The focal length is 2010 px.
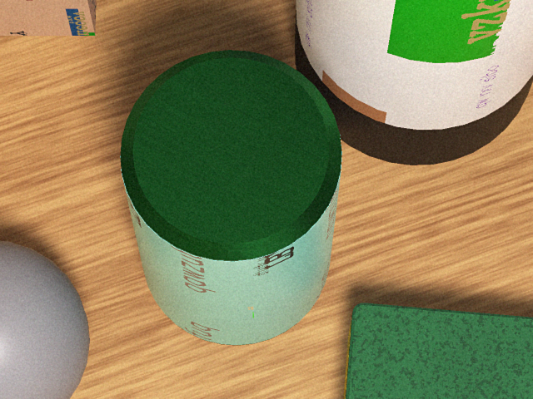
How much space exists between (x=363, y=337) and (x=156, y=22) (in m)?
0.152

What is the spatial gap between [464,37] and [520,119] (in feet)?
0.428

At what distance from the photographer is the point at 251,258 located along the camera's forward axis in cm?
58.9

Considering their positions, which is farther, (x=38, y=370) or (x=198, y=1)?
(x=198, y=1)

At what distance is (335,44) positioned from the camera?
0.645 metres

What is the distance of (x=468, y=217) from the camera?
0.716 m

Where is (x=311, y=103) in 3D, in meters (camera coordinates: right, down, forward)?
(0.014, -0.029, 0.599)

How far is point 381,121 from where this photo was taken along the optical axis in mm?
683

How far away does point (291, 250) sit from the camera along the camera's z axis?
599 mm

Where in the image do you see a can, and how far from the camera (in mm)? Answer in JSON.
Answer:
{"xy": [232, 194], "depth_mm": 591}

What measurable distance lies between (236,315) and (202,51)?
0.401 ft

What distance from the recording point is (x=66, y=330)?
650mm

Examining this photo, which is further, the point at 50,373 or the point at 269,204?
the point at 50,373

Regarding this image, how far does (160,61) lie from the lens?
73.3cm

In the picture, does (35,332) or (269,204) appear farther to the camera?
(35,332)

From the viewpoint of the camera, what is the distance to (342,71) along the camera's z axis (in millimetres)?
661

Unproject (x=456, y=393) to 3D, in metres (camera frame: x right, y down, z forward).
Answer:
(0.062, 0.064, 0.658)

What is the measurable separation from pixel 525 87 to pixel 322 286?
0.098 meters
